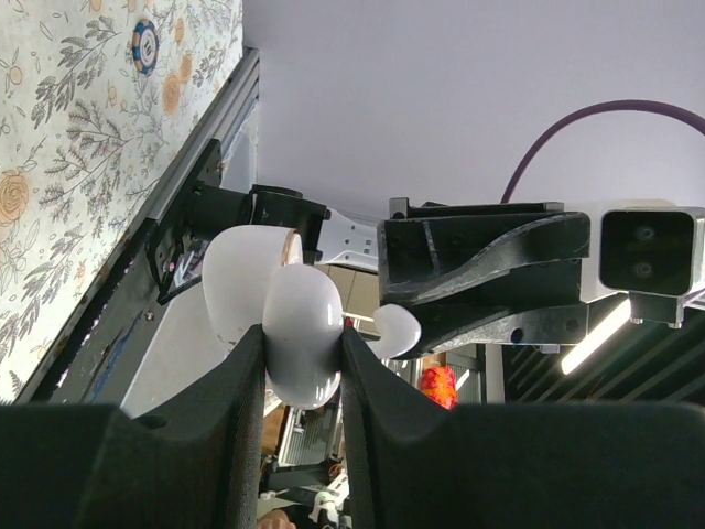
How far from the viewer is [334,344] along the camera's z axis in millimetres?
131

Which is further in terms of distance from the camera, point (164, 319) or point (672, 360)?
point (672, 360)

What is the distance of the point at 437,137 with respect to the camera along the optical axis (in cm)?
79.1

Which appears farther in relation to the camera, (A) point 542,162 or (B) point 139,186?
(A) point 542,162

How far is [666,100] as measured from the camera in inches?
27.77

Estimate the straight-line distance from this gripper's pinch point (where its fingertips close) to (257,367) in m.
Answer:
0.040

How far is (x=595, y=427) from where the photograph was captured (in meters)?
0.035

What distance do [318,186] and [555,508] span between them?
884mm

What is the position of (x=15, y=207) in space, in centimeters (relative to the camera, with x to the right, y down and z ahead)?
(-19.2, -3.2, 25.3)

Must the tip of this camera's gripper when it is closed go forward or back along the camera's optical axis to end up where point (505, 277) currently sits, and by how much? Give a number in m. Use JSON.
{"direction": "forward", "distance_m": 0.097}

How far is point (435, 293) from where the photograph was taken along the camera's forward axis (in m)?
0.183

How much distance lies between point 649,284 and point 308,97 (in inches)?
24.69

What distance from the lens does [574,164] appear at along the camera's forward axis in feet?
2.616

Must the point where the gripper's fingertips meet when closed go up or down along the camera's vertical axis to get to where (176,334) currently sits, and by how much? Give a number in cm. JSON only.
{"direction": "down", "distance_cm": 6.9}

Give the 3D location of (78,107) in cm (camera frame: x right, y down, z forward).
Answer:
(-17.8, -10.2, 29.3)

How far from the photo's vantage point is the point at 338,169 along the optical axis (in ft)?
2.825

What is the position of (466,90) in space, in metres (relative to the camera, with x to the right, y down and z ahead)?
(0.170, -0.261, 0.729)

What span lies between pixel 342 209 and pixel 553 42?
0.440 metres

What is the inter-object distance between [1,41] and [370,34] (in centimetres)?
54.7

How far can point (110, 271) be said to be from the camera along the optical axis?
15.07 inches

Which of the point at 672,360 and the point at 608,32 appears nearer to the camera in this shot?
the point at 608,32

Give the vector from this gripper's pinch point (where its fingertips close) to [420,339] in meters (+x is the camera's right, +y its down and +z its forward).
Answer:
(0.041, 0.009, 0.038)

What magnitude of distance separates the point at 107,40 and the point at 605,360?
3710 millimetres

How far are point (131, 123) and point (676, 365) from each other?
3.184 meters

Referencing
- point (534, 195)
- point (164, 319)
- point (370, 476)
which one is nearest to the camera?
point (370, 476)

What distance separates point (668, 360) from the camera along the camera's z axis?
9.305 feet

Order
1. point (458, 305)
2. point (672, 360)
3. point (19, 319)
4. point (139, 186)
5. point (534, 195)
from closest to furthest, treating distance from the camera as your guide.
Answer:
point (458, 305), point (19, 319), point (139, 186), point (534, 195), point (672, 360)
